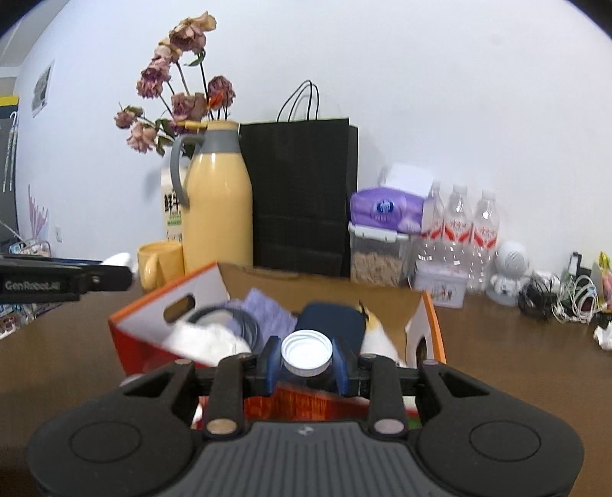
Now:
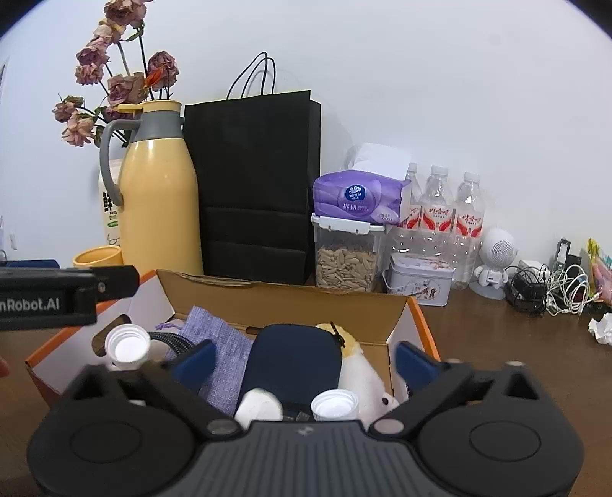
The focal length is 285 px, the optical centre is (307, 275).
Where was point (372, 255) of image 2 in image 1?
[398, 260]
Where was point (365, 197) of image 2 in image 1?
[393, 210]
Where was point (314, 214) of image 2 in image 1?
[350, 223]
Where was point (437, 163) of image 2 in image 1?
[457, 181]
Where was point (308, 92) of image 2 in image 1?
[347, 119]
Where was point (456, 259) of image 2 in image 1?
[473, 268]
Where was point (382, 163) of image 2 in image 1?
[409, 181]
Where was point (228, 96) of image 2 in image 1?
[278, 118]
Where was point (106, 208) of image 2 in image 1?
[167, 209]
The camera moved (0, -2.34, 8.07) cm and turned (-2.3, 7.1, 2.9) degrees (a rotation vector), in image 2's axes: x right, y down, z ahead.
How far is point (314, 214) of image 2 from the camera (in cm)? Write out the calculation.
In image 1: (350, 223)
Lens distortion: small
With the camera's turn undone = (350, 223) rotated by (2.3, -7.1, -2.9) degrees = (312, 210)
Shift in y = 210 − 214 = -4 px, too small to triangulate
Depth by eye ≈ 44.8 cm
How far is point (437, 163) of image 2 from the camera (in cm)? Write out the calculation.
In image 1: (457, 181)
Lens distortion: too large to triangulate
Depth by eye ≈ 47.3 cm
